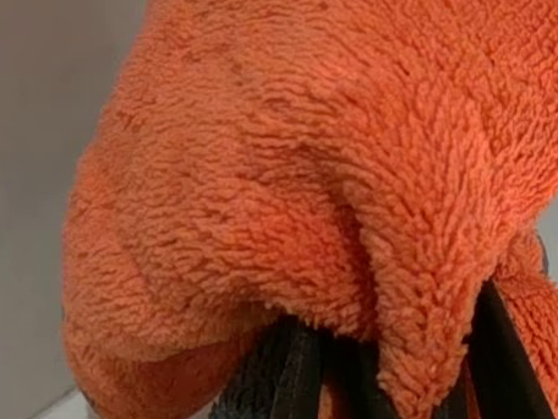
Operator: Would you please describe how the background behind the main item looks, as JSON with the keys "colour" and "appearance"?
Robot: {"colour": "grey", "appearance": "plain and blurry"}
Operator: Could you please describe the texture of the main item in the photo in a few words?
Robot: Soft, fluffy and looped
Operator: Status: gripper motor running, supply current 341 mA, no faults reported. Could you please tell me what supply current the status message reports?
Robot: The reported supply current is 341 mA.
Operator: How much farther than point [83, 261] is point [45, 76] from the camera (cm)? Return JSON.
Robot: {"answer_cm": 6.5}
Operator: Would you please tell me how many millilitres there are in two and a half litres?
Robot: 2,500 millilitres
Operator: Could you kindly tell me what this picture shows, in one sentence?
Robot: The picture shows a close-up of a fluffy orange cloth draped in folds, with some dark objects beneath it and a plain grey background.
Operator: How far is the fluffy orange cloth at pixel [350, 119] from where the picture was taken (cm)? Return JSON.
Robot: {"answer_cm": 9.6}
